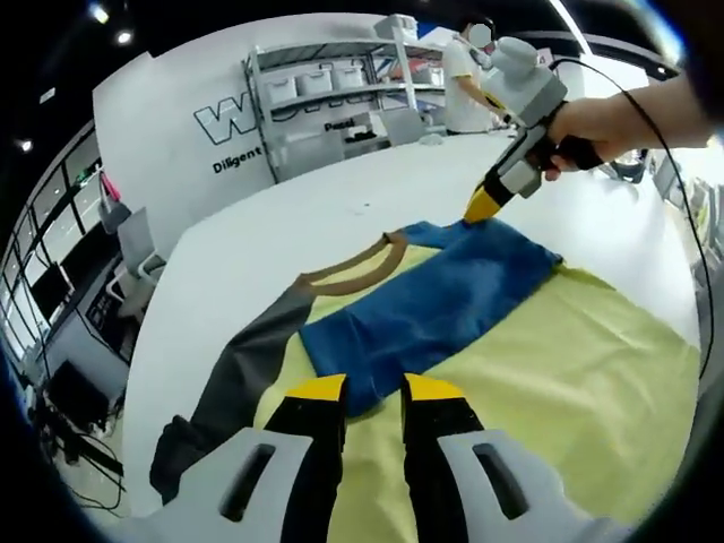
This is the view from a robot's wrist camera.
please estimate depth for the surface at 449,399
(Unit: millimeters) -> Approximately 83 millimetres.
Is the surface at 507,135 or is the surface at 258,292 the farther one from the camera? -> The surface at 507,135.
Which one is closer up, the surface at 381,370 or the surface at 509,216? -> The surface at 381,370.
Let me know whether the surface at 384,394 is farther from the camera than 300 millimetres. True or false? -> False.
